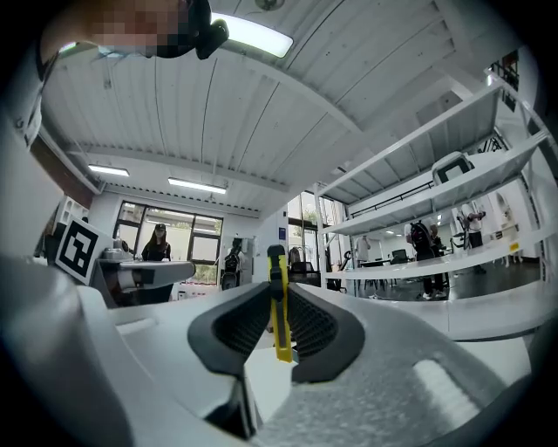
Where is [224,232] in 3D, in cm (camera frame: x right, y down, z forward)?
(-169.8, 43.3, 384.1)

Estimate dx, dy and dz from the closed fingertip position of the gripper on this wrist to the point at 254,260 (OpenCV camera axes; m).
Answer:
(-0.763, 1.203, 3.678)

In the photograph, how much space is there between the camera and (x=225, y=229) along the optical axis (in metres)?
3.91

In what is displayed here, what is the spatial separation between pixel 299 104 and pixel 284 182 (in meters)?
1.68

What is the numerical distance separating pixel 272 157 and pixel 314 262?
432.3cm

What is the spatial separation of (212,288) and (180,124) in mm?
3711

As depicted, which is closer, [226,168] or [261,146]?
[261,146]

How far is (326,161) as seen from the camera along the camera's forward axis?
2.03 metres

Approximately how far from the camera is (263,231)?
4362 millimetres

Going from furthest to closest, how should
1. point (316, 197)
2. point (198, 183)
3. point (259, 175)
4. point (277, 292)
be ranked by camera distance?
point (259, 175) → point (198, 183) → point (316, 197) → point (277, 292)

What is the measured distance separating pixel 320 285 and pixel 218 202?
11.673ft

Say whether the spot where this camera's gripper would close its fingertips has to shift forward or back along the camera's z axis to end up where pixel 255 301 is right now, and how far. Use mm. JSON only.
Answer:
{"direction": "back", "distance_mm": 24}

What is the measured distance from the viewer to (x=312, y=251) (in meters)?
5.25

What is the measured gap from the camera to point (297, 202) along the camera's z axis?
18.836 ft

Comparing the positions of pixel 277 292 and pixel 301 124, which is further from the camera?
pixel 301 124

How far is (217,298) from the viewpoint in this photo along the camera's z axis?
7.0 centimetres

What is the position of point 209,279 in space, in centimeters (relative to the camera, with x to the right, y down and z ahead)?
(-209.4, 182.7, 344.6)

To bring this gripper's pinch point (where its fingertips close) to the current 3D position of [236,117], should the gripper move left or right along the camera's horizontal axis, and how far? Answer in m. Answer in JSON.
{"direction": "left", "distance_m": 0.558}

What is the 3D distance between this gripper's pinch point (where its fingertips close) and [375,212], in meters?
0.98

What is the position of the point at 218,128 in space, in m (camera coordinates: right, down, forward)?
(-0.874, -1.275, 1.559)

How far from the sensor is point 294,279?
1781 mm

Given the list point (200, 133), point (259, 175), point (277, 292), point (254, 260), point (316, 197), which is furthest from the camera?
point (254, 260)

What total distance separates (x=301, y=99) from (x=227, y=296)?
6.096ft

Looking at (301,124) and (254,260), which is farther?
(254,260)

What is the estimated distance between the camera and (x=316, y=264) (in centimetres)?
490.0

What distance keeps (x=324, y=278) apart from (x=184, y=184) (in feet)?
8.90

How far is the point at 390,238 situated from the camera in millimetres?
5391
